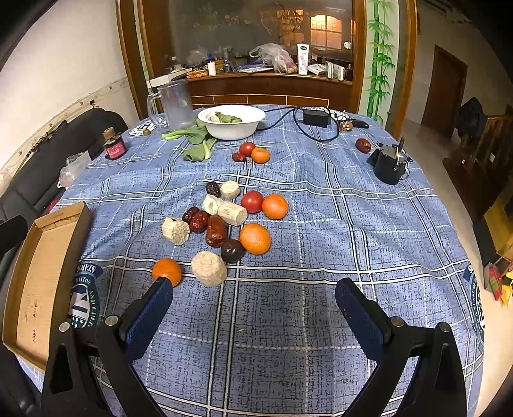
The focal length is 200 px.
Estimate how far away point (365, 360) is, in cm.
13.4
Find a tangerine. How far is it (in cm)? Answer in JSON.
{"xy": [253, 236], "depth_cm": 21.0}
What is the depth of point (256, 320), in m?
0.178
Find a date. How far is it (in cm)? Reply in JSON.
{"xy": [216, 236], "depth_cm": 22.2}
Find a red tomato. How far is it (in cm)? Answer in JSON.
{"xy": [252, 200], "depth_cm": 25.6}
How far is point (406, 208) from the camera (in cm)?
25.6
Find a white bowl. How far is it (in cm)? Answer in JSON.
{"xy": [250, 114], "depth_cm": 42.9}
